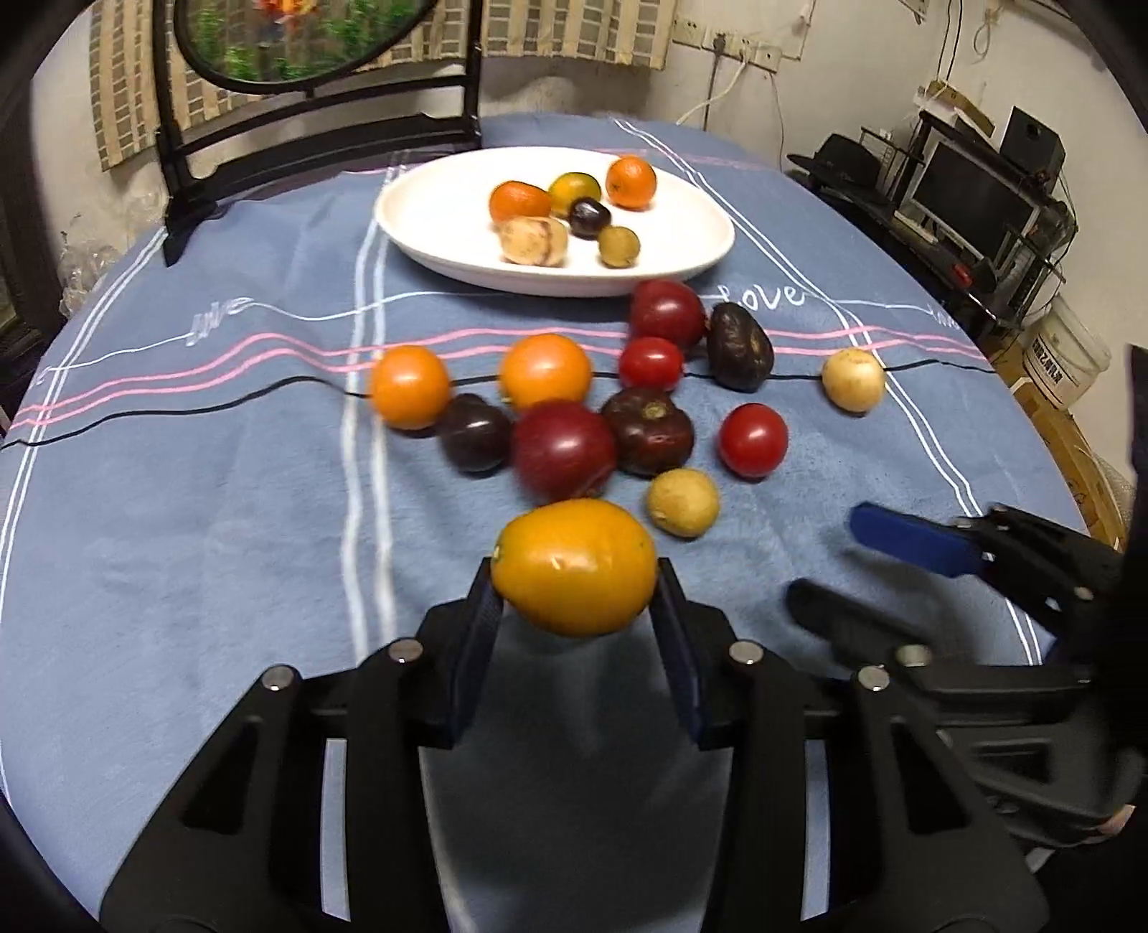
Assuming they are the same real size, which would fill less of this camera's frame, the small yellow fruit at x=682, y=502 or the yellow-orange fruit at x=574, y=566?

The small yellow fruit

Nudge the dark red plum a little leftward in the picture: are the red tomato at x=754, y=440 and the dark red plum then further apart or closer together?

Further apart

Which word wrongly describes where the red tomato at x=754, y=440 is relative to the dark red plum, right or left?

Left

